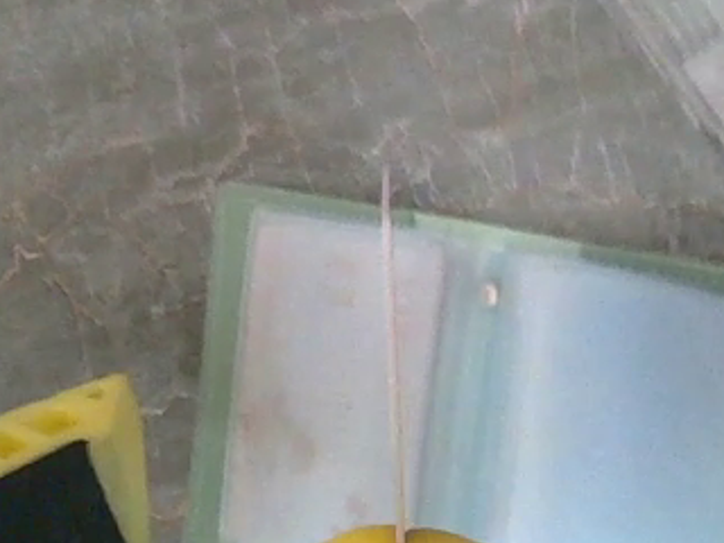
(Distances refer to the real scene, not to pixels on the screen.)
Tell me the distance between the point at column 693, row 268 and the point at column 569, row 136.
About 39 millimeters, straight-line.
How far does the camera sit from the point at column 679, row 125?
I'd say 180 millimeters.
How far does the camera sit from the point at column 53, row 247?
Its depth is about 293 millimeters.
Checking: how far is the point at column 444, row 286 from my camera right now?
Estimated at 211 millimeters.
